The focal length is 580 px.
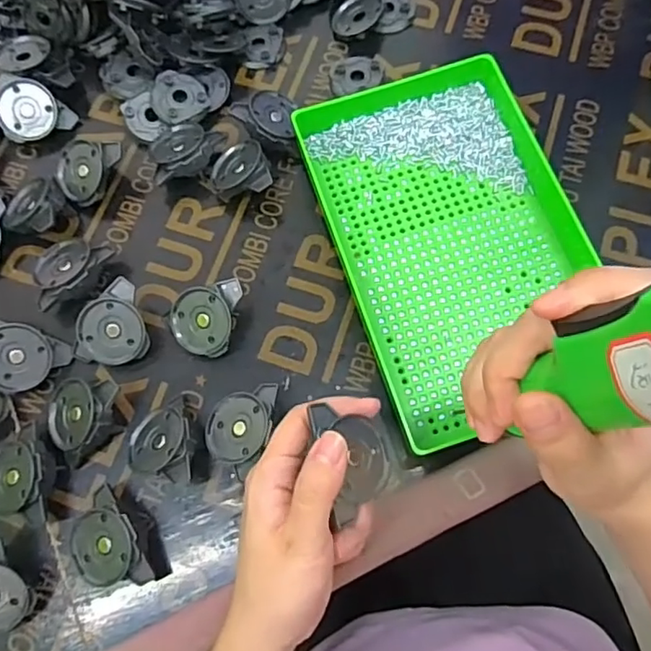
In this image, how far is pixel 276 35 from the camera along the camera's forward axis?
18.14 inches

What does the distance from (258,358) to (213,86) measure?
0.709 feet

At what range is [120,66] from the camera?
440 mm

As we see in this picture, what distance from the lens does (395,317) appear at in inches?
14.90

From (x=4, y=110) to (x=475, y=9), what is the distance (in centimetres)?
37.1

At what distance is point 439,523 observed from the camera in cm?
34.2

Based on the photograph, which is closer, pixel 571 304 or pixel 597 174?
pixel 571 304

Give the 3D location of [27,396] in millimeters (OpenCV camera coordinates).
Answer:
(-197, 47, 384)

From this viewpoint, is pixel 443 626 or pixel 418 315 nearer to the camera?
pixel 418 315

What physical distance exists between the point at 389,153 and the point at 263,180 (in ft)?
0.30

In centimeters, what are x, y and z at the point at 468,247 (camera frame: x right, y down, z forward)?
(9.6, -5.3, 39.1)

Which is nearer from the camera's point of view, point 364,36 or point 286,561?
point 286,561

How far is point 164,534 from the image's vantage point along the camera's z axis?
1.169 feet

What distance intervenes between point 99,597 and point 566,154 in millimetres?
428

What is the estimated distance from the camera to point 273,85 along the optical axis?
453 millimetres

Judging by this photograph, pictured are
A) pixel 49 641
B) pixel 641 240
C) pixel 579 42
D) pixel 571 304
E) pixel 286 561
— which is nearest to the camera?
pixel 571 304

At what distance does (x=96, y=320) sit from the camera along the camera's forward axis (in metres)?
0.37

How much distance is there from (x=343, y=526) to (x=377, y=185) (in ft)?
0.76

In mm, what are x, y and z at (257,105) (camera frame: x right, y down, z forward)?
(-49, -158, 417)

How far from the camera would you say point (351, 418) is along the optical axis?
304 mm

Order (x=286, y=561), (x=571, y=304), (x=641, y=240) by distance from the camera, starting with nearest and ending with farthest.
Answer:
(x=571, y=304) < (x=286, y=561) < (x=641, y=240)

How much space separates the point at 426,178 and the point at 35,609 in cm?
36.6

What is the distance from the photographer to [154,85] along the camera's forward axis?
43.2cm
